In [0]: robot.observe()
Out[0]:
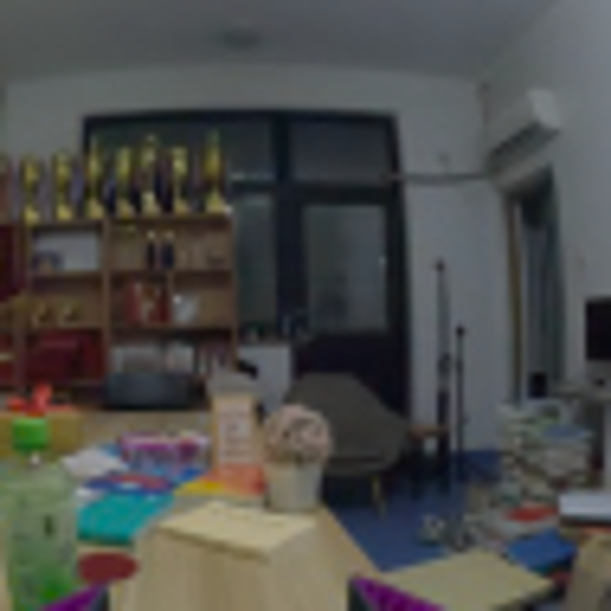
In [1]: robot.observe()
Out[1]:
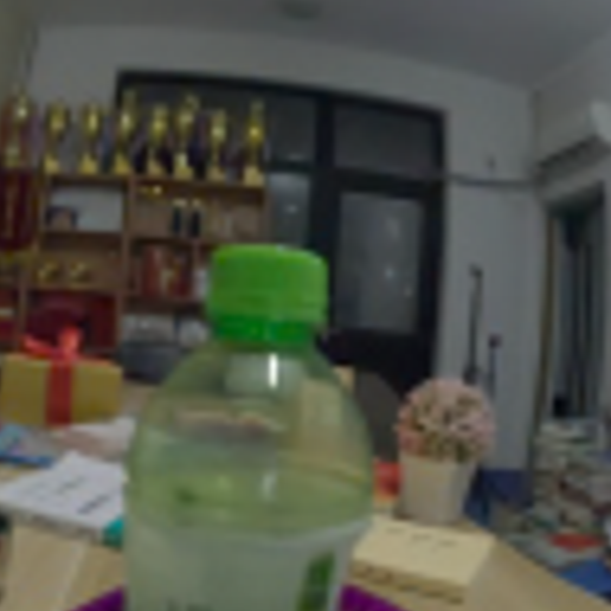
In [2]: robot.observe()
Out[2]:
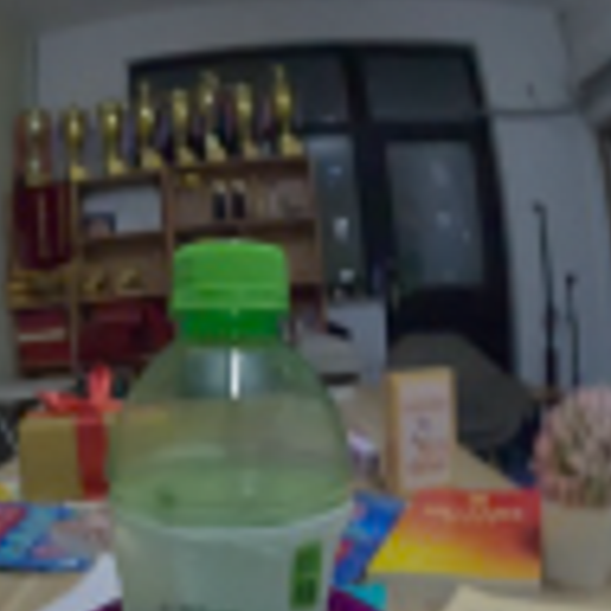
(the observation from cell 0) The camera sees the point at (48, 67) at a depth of 3.5 meters.
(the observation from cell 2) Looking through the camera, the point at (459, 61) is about 3.5 meters away.
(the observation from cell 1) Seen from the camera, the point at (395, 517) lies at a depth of 0.6 meters.
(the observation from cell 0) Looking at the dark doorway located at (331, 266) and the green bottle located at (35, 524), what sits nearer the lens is the green bottle.
